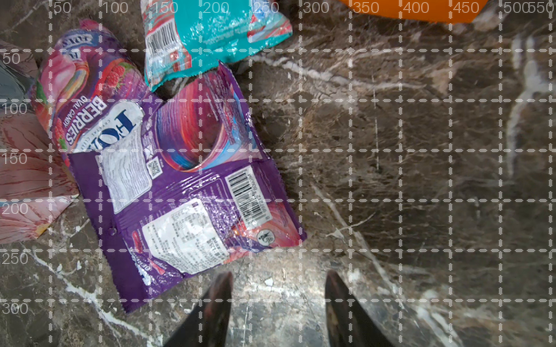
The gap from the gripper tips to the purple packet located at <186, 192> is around 79 millimetres.
